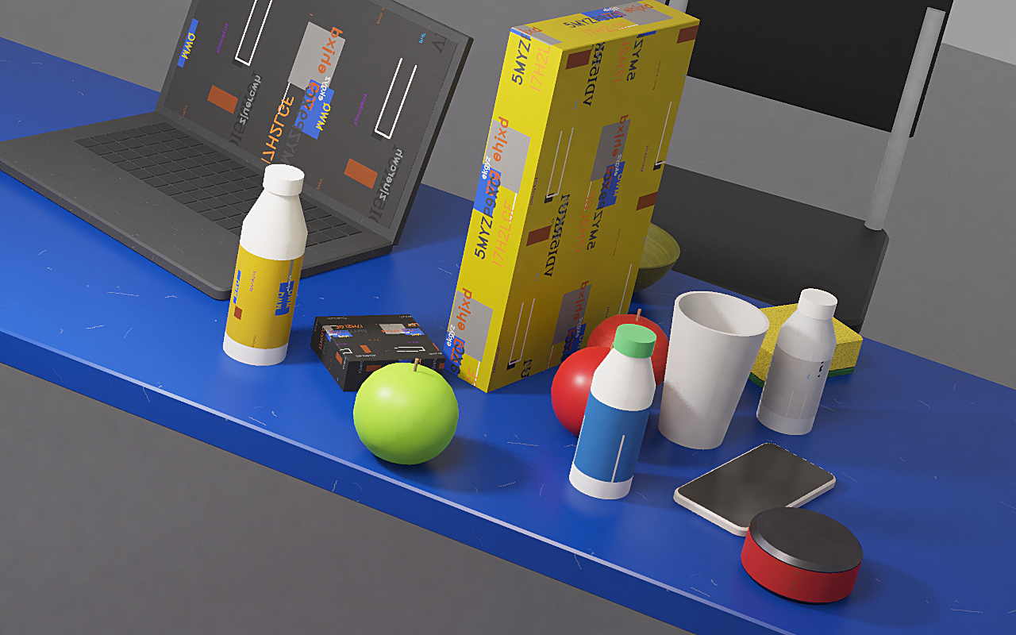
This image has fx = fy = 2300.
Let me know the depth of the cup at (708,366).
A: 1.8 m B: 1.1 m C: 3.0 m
A: 1.8 m
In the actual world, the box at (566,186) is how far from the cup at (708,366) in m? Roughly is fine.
0.2 m.
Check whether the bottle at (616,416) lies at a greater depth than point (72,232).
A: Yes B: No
B: No
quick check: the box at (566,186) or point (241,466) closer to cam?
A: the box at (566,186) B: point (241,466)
A: the box at (566,186)
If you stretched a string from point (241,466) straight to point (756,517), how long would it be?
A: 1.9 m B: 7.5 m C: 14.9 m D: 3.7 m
A: 1.9 m
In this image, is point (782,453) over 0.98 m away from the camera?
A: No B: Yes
B: Yes
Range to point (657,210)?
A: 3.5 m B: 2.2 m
A: 3.5 m
